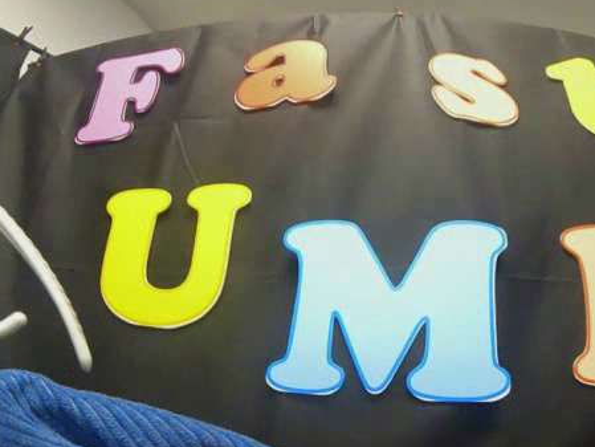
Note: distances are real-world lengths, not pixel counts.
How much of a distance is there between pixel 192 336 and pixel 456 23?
104.5 centimetres

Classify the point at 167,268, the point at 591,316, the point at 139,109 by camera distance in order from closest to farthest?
the point at 591,316 < the point at 167,268 < the point at 139,109

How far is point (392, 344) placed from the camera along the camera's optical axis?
67.6 cm

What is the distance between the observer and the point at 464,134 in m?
0.822

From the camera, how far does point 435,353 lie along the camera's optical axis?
2.155ft

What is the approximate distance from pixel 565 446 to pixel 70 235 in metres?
1.154

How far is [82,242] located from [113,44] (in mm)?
756

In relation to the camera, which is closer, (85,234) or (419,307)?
(419,307)

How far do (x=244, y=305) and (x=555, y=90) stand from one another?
2.899 ft

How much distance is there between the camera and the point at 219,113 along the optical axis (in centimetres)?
98.0

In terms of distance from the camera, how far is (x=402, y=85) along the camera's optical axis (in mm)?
898

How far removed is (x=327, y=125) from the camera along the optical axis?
35.62 inches

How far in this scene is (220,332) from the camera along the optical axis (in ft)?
2.468

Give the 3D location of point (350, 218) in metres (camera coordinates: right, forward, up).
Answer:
(0.101, 0.806, 0.013)

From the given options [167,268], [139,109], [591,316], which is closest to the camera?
[591,316]

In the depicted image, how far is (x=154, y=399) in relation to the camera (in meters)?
0.692

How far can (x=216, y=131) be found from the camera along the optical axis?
37.88 inches

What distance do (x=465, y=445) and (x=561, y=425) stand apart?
0.191m

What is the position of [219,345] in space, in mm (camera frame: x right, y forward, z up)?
(-141, 740, -251)

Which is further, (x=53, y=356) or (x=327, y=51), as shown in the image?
(x=327, y=51)

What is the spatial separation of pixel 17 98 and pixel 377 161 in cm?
109.5

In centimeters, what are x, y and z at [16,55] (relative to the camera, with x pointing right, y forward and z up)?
(-94.0, 115.3, 72.2)

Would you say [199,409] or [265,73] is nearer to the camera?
[199,409]
